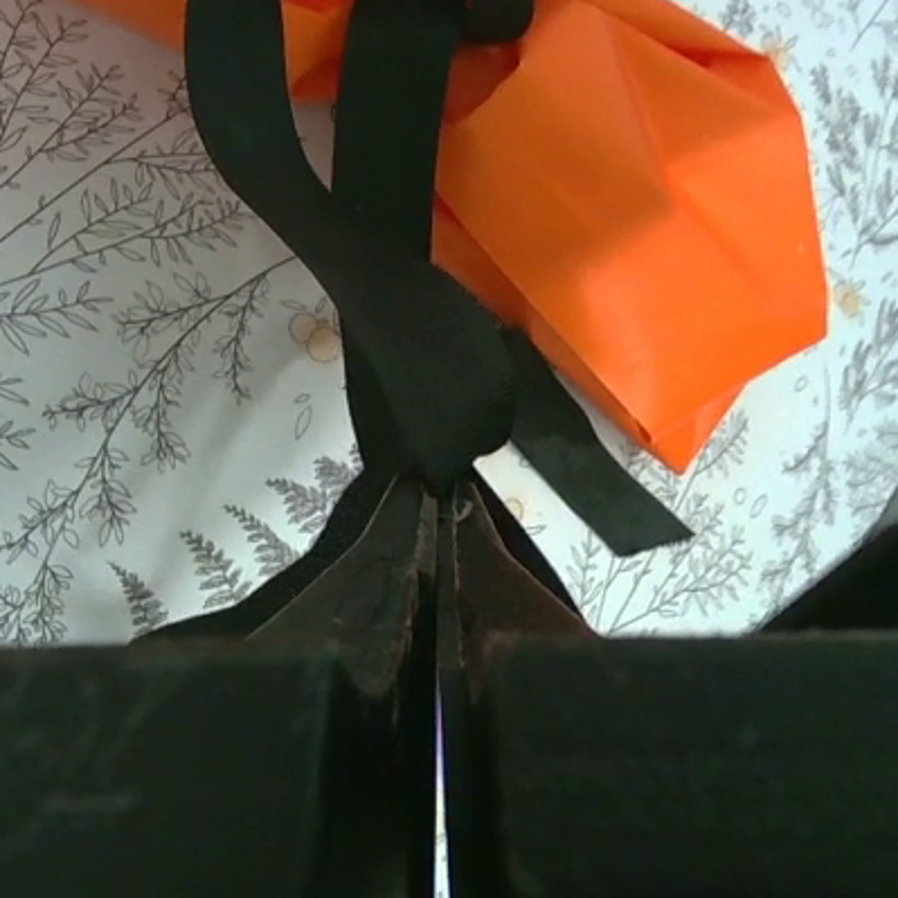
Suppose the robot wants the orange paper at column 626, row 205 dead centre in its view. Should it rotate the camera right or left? right
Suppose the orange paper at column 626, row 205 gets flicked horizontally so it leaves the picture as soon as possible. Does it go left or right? right
